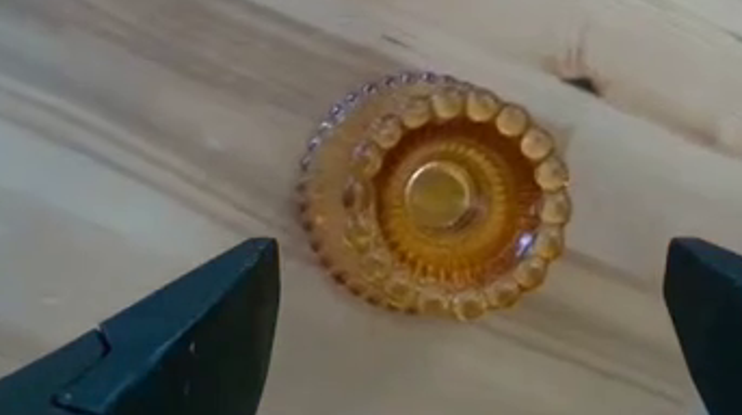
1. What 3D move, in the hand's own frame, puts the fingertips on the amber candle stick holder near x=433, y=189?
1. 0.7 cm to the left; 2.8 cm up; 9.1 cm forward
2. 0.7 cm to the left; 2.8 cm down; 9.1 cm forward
2
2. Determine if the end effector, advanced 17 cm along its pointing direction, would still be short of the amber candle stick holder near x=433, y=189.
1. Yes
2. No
2
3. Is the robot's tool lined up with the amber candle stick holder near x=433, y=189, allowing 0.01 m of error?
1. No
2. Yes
1
